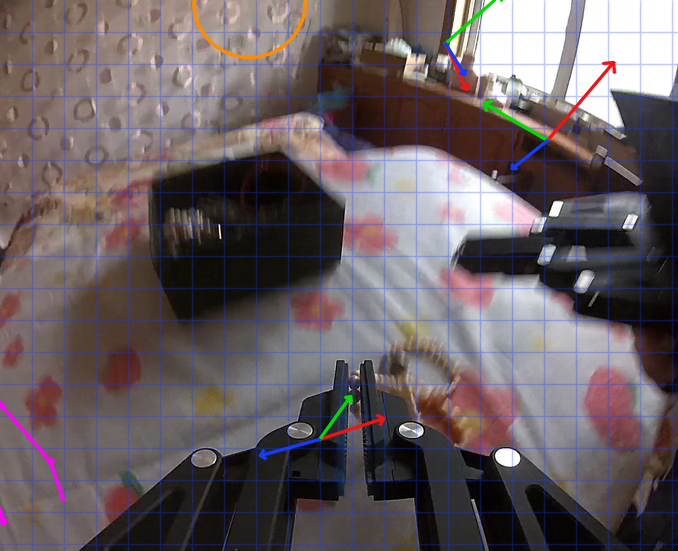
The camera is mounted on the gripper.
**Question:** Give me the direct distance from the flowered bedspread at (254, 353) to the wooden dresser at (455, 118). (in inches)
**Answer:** roughly 58.9 inches

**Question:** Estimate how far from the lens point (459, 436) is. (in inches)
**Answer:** roughly 5.7 inches

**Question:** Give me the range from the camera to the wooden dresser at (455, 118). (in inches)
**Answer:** roughly 50.4 inches

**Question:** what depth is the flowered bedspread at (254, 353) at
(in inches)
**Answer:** roughly 7.1 inches

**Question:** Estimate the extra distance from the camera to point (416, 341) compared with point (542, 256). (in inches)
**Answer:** roughly 2.6 inches

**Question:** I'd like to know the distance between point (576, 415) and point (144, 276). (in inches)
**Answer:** roughly 13.7 inches

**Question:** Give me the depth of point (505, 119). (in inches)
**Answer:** roughly 42.2 inches

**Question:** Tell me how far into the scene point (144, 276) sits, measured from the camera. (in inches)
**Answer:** roughly 8.7 inches

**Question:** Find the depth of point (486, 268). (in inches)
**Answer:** roughly 5.9 inches

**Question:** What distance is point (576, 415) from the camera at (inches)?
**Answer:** roughly 5.9 inches

